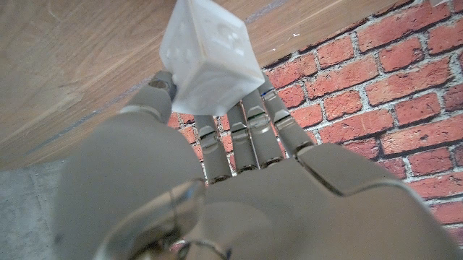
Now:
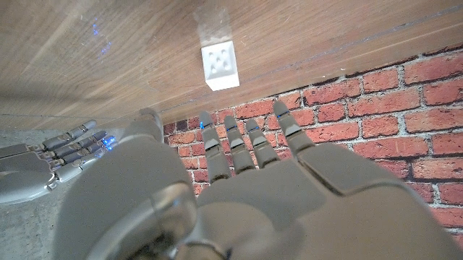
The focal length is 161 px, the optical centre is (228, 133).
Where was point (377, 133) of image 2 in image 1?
[341, 112]
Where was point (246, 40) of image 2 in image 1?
out of view
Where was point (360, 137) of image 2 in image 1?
[325, 120]
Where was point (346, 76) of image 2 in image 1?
[299, 53]
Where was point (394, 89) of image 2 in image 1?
[351, 60]
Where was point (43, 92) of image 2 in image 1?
out of view
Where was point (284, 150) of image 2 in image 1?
hidden
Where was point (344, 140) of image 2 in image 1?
[309, 127]
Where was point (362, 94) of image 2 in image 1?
[319, 70]
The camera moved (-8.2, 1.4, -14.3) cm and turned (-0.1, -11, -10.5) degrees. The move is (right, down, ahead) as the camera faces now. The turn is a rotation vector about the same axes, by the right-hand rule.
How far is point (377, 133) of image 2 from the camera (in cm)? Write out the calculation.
Match in image 1: (341, 112)
Lens distortion: small
Corrected for the turn = (341, 112) rotated by (0.1, 11, 10.5) degrees = (398, 136)
Parallax in x = 398 - 377 = 21 px
Pixels from centre = 398 - 228 = 170 px
Depth = (focal length × move right - pixels from centre × move ahead) / parallax = (161 × (-8.2) - 170 × (-14.3)) / 21 = (-1320.2 - (-2431)) / 21 = 1110.8 / 21 = 52.9 cm
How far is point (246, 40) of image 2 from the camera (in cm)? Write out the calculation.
Match in image 1: out of view, so can't triangulate
Depth ≈ 26.3 cm
